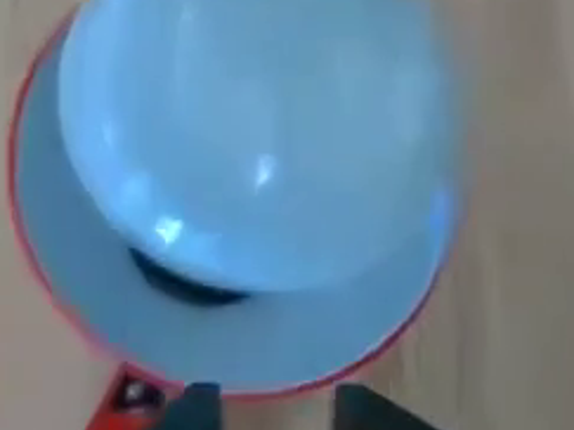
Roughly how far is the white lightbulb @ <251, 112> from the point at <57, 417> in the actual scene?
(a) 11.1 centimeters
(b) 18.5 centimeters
(b) 18.5 centimeters
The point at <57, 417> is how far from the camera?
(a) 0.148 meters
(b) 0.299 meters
(b) 0.299 meters
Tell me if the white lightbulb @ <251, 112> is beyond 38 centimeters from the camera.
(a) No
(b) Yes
(a) No
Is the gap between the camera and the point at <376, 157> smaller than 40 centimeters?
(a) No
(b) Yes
(b) Yes
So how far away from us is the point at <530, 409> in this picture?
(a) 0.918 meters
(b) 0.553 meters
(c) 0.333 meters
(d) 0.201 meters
(c) 0.333 meters
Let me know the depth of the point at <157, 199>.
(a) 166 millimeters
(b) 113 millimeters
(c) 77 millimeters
(a) 166 millimeters
